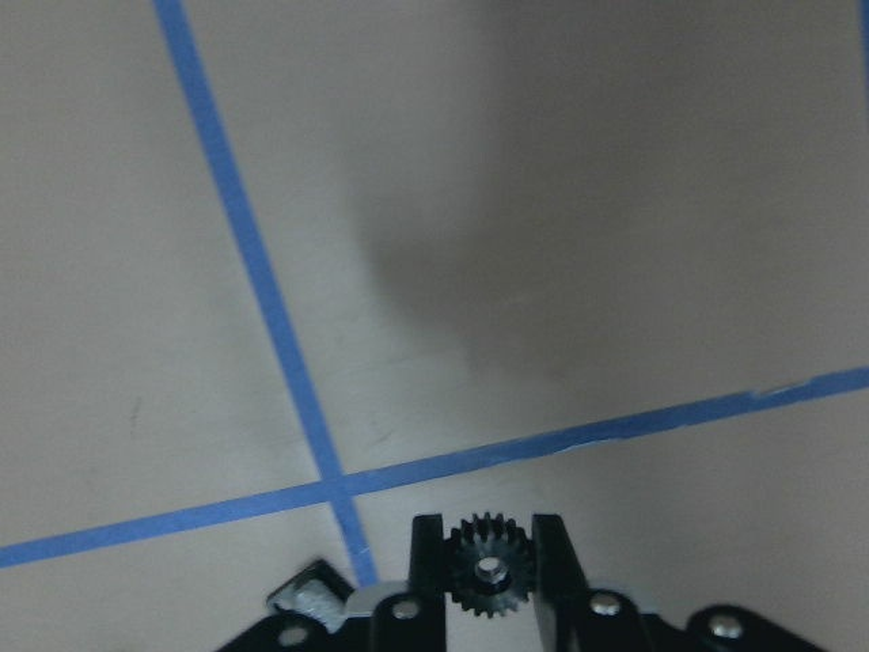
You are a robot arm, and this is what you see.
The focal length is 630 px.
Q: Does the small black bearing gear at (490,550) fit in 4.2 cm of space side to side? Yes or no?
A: yes
